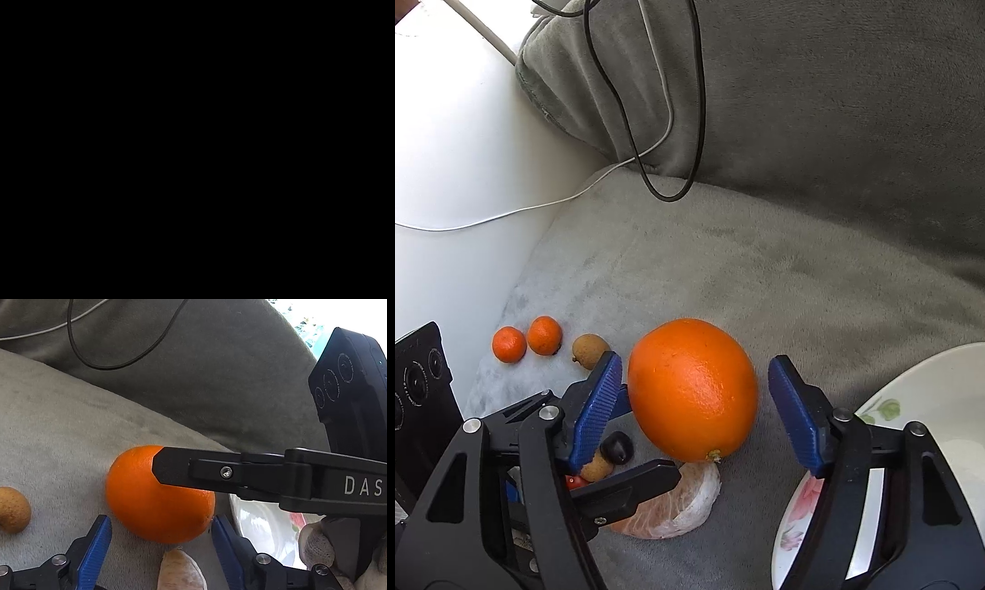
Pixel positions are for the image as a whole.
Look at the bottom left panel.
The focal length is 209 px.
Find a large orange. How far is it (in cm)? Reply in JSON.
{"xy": [153, 497], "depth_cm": 11.3}
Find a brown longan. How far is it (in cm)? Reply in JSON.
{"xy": [8, 509], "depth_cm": 8.8}
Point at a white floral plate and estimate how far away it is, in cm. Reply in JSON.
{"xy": [262, 531], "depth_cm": 23.0}
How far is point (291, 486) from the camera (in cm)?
5.7
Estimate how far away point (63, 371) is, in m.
0.212
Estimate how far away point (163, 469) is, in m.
0.101
